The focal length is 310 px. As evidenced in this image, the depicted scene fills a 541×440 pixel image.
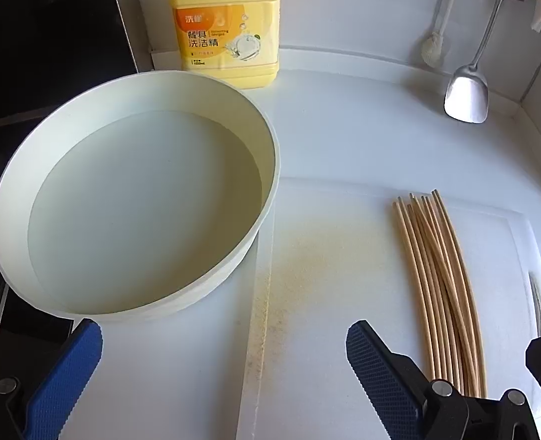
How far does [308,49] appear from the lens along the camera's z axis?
1.422ft

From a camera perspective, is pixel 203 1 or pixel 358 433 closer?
pixel 358 433

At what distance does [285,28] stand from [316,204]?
29.8 cm

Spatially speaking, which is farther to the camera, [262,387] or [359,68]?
[359,68]

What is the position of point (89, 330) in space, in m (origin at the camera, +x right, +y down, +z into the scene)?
(-0.061, 0.037, 0.086)

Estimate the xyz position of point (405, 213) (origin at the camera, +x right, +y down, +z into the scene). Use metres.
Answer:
(0.144, -0.008, 0.302)

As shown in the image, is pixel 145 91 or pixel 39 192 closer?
pixel 39 192

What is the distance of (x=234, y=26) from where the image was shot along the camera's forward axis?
32.6cm

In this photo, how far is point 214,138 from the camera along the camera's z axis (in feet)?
1.089

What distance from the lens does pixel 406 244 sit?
0.285 m

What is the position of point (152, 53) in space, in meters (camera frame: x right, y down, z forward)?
(-0.182, -0.277, 0.419)

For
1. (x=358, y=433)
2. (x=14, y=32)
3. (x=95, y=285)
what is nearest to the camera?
(x=358, y=433)

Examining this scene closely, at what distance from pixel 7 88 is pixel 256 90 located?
0.430 metres

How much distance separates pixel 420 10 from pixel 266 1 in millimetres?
261

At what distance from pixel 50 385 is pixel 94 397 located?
0.669 ft

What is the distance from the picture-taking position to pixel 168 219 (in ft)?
0.904

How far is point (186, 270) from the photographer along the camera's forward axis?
0.821 feet

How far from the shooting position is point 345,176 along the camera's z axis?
341mm

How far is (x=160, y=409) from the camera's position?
0.204m

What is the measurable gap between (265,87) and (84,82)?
0.279 metres

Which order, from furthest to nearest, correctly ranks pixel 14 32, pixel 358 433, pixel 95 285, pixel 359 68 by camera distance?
pixel 359 68
pixel 14 32
pixel 95 285
pixel 358 433

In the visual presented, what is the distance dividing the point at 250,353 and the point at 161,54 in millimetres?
453

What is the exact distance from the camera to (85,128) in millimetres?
322
